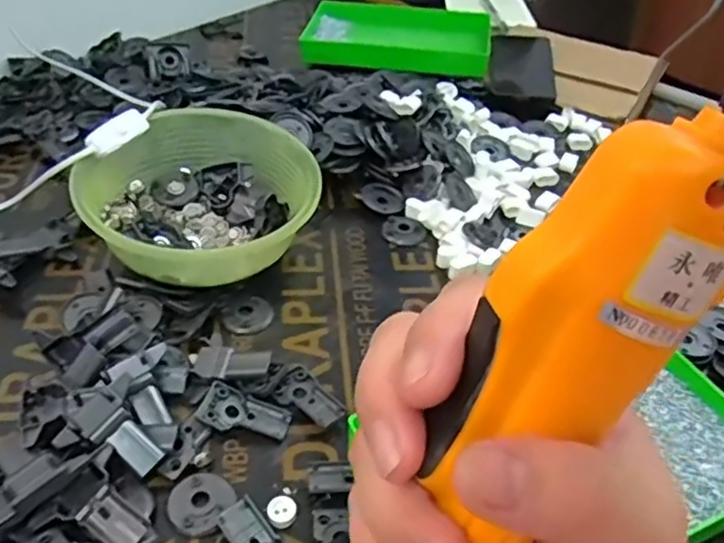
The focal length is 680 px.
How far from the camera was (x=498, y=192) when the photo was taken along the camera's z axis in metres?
0.67

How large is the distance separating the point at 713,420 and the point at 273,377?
29.6cm

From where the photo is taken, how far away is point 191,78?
0.83 metres

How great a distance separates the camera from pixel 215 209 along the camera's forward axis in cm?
59.9

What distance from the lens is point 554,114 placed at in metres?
0.80

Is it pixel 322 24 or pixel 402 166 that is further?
pixel 322 24

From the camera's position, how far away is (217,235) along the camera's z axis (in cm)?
58.0

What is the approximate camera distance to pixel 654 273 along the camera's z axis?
13.4 cm

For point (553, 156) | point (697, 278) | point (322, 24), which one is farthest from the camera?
point (322, 24)

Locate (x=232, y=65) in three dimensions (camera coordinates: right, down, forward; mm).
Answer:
(-166, -264, 869)

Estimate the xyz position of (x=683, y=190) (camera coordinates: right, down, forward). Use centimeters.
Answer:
(6.1, -1.5, 12.9)

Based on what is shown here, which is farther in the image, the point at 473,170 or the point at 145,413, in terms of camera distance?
the point at 473,170

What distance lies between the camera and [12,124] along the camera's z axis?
0.71 metres

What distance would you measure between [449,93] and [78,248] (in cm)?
45.6

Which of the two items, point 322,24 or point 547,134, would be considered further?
point 322,24

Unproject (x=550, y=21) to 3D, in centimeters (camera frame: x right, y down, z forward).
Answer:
(33.1, -44.0, 119.3)

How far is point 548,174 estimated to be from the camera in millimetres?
699

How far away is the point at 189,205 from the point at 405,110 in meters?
0.25

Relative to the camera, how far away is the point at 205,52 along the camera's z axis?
93.6 cm

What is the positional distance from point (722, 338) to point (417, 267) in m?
0.25

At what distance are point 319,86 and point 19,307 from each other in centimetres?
39.3

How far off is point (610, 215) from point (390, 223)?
50.1 centimetres

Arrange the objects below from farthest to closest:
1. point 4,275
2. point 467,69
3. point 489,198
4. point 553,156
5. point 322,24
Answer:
point 322,24 > point 467,69 > point 553,156 > point 489,198 > point 4,275
